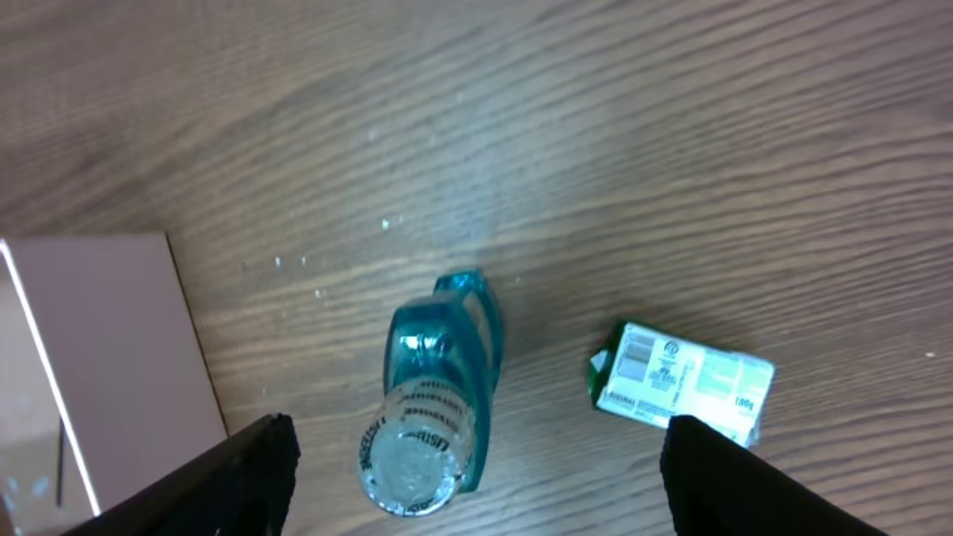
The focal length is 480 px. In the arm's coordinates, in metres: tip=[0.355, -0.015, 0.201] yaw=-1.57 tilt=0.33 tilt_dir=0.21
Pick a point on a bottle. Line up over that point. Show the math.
Bottle: pixel (425, 441)
Going straight down, the gripper lands at: (497, 287)
Offset right in the image ≈ -0.015 m
Offset up in the image ≈ -0.017 m
Image right, in the arm's axes = (cos(yaw), sin(yaw)) = (cos(-1.57), sin(-1.57)) = (0.001, -1.000)
Image up, in the arm's axes = (-sin(yaw), cos(yaw)) = (1.000, 0.001)
Move = offset right × image right + offset up × image up = -0.015 × (0.001, -1.000) + (-0.017) × (1.000, 0.001) = (-0.017, 0.015) m
Target = tip + move = (0.355, -0.015) + (-0.017, 0.015) = (0.338, 0.000) m
Length of the move = √((-0.017)² + 0.015²) = 0.023 m
Lined up before the move (within 0.02 m)? 0.023 ≥ 0.02, so no
